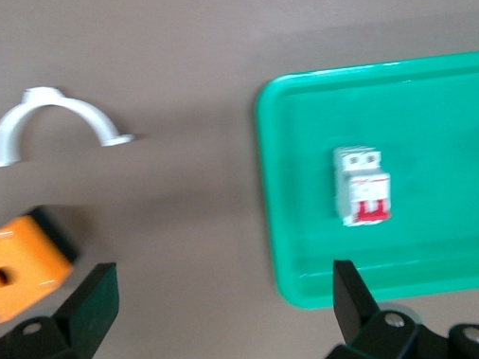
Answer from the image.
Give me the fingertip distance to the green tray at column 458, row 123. 0.346 m
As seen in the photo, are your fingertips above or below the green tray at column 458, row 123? below
